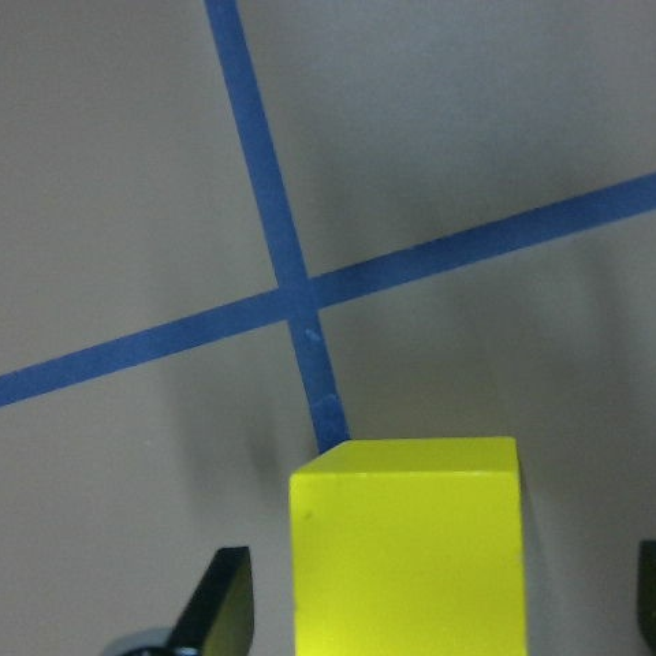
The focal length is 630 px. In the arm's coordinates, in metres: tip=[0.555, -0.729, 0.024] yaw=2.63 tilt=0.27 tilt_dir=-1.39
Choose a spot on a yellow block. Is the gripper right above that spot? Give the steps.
Yellow block: pixel (407, 525)
Going straight down, the gripper lands at: (441, 557)
Offset right in the image ≈ -0.003 m
Offset up in the image ≈ 0.014 m
Image right, in the arm's axes = (cos(yaw), sin(yaw)) = (cos(2.63), sin(2.63)) = (-0.872, 0.490)
Image up, in the arm's axes = (-sin(yaw), cos(yaw)) = (-0.490, -0.872)
Move = offset right · image right + offset up · image up = -0.003 · (-0.872, 0.490) + 0.014 · (-0.490, -0.872) = (-0.004, -0.014) m
Goal = tip + move = (0.555, -0.729) + (-0.004, -0.014) = (0.551, -0.743) m
Length of the move = √((-0.004)² + (-0.014)²) = 0.015 m
Lined up (within 0.02 m)? 0.015 < 0.02, so yes
